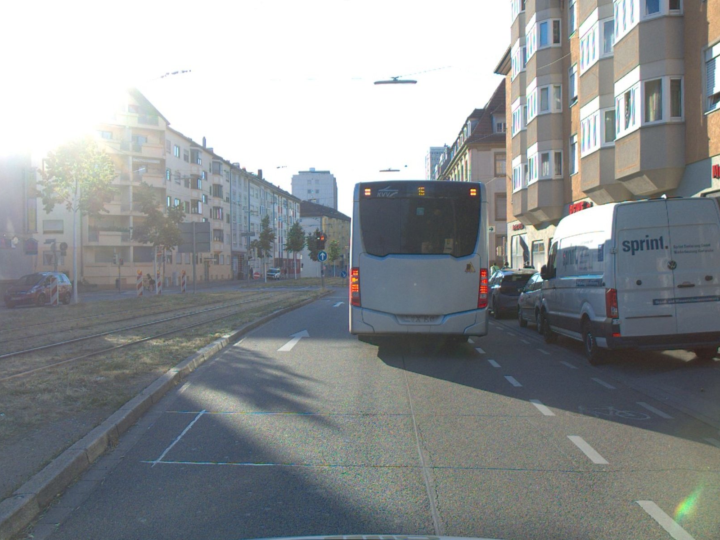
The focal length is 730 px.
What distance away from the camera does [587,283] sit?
12.3 meters

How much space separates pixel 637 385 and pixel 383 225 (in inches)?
197

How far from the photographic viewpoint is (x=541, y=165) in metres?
32.8

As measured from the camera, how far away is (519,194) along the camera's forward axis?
121 feet

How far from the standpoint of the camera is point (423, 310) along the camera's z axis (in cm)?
1293

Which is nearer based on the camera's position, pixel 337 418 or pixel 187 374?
pixel 337 418

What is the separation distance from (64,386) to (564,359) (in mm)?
8334

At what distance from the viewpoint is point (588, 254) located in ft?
41.0

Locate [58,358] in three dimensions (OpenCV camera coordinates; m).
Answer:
(-5.33, 1.49, 12.72)

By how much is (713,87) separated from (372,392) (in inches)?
550

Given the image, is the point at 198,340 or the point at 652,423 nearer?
the point at 652,423

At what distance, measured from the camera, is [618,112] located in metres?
22.4

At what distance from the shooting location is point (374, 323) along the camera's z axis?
13.0 m

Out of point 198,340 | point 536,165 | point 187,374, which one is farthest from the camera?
point 536,165

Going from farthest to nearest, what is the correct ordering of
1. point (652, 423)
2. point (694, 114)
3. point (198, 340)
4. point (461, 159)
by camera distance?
point (461, 159) → point (694, 114) → point (198, 340) → point (652, 423)

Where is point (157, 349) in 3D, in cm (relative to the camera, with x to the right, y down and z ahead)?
(-367, 137, 1306)

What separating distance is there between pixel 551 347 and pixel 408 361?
13.1 ft

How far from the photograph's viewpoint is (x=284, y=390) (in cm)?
940

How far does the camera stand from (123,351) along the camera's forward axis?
1346 centimetres

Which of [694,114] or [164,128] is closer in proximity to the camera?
[694,114]

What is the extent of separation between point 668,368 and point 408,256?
4529 mm

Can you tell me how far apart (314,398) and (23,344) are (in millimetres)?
9267

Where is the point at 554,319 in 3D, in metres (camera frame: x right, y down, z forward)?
(4.04, 0.98, 15.21)
